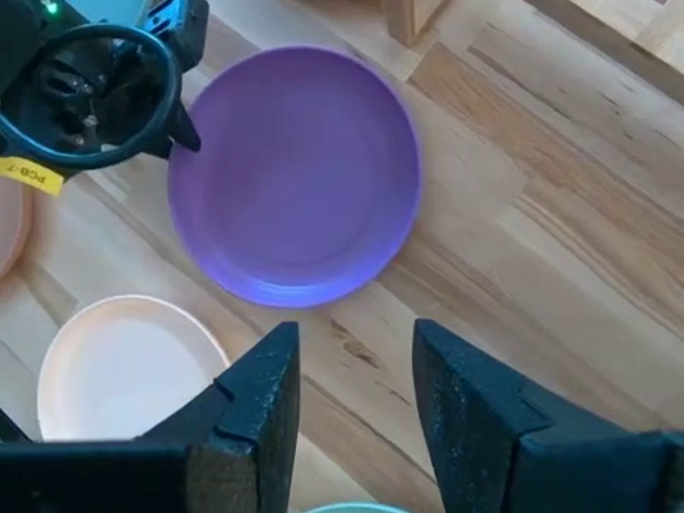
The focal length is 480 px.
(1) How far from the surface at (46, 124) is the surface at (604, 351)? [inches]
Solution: That's roughly 15.1 inches.
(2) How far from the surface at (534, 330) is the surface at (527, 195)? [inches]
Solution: That's roughly 3.9 inches.
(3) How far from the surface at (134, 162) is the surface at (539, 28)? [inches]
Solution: That's roughly 13.3 inches.
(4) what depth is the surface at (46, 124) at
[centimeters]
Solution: About 24.9 centimeters.
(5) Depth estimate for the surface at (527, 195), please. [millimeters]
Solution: The depth is 359 millimeters.
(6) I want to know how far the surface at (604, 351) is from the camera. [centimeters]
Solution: Maybe 35.0 centimeters.
